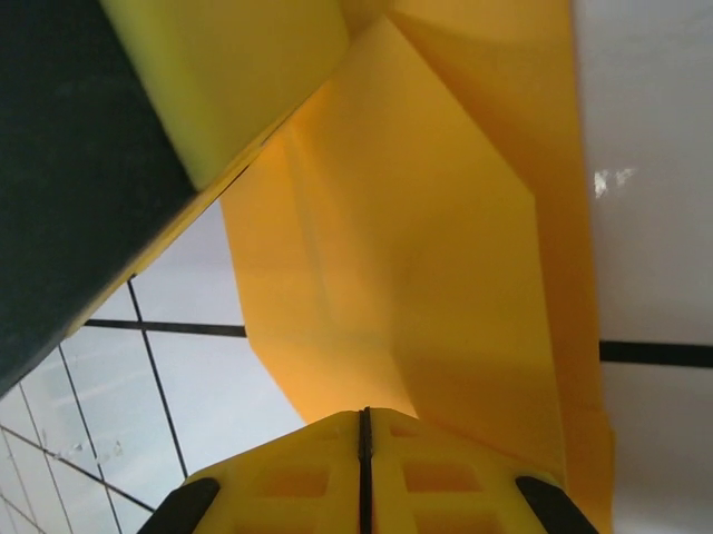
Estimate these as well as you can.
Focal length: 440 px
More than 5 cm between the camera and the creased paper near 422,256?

Yes

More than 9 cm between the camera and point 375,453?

No

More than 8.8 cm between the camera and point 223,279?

Yes

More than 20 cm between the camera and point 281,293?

No

